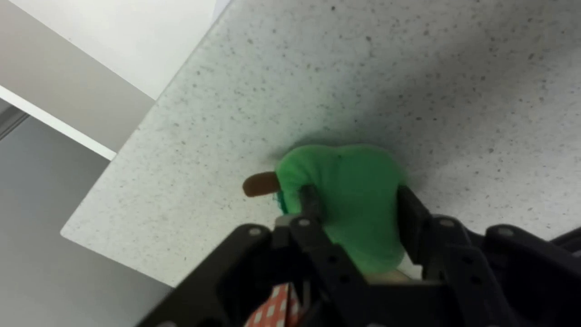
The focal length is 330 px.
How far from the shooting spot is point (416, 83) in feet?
0.528

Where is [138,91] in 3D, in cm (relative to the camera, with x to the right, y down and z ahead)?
(-16.6, -7.9, 36.2)

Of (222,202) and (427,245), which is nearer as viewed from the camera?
(427,245)

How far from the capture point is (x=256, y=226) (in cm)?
12.0

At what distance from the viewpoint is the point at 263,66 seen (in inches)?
6.39

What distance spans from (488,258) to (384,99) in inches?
3.41

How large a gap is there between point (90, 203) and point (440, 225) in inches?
9.22

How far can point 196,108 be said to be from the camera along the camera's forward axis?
181 millimetres

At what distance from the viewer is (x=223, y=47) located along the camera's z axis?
0.158m

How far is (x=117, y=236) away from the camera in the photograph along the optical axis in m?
0.266

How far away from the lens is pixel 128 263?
29.4 centimetres

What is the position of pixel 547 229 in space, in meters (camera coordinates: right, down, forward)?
(0.169, 0.043, 0.220)

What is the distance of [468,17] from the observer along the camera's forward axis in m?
0.140

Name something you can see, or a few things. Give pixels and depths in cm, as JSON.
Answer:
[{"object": "pear", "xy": [358, 170], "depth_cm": 16.4}]

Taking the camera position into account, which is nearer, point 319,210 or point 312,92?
point 319,210

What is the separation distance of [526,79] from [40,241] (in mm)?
511

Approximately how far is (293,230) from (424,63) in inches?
3.89

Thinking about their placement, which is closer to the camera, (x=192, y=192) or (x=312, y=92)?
(x=312, y=92)
